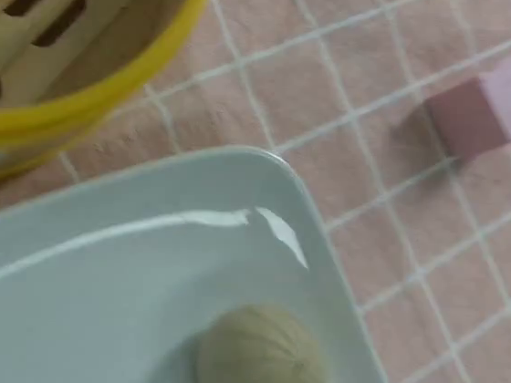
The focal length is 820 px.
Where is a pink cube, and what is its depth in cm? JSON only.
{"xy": [486, 113], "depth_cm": 38.4}
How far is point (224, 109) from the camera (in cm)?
34.7
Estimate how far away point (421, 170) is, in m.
0.397
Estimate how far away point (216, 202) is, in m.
0.323
